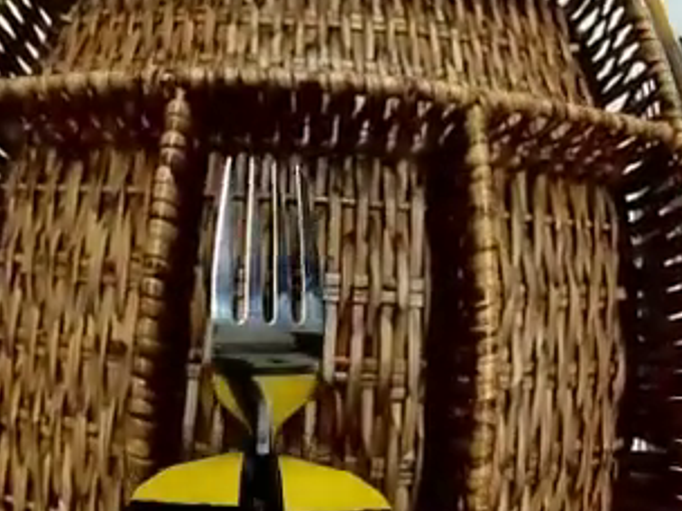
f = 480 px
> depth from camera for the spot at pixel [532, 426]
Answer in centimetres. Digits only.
14.8
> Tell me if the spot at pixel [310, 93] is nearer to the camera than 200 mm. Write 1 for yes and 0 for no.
1
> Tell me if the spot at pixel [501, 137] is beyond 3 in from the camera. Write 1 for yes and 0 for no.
1
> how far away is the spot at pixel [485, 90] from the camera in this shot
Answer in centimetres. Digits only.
12.6
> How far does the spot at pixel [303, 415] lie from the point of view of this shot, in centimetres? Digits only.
14.3
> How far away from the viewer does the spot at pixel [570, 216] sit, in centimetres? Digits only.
16.7
